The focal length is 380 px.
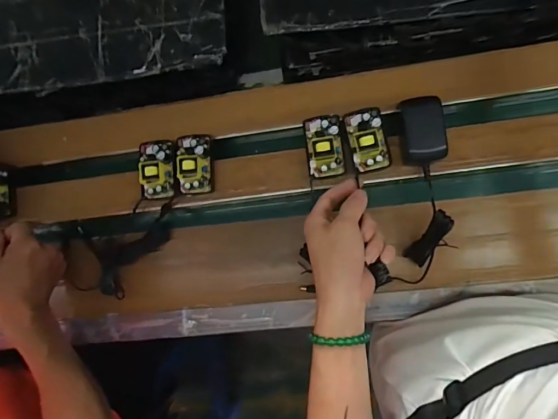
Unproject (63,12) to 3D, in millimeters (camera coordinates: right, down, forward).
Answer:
(-269, -245, 467)

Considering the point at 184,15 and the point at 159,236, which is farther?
the point at 159,236

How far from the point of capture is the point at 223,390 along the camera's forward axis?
3.690ft

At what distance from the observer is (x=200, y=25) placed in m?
0.449

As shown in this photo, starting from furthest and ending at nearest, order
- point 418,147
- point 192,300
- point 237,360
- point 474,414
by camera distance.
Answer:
point 237,360 > point 192,300 > point 418,147 > point 474,414

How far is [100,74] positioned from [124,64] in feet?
0.114

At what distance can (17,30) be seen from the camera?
1.602ft

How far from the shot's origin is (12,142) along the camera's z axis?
492 millimetres

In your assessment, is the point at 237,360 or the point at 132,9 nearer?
the point at 132,9

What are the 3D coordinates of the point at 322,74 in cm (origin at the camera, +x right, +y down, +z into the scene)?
(5.1, -15.8, 44.0)

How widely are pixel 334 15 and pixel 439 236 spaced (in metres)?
0.255

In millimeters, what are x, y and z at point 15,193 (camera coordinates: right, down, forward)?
(-337, -20, 481)

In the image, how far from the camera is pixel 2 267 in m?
0.409

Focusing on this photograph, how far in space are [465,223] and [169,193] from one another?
0.373 metres

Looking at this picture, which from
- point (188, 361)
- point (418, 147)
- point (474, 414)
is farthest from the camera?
point (188, 361)

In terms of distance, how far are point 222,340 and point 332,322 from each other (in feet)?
2.755

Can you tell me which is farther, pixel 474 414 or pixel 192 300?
pixel 192 300

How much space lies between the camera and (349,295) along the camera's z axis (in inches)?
12.94

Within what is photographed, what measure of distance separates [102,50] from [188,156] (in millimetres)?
181

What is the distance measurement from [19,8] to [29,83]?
96 millimetres

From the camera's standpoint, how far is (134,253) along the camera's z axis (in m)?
0.498

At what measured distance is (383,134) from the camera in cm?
41.5

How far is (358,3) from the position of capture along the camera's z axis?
368 millimetres
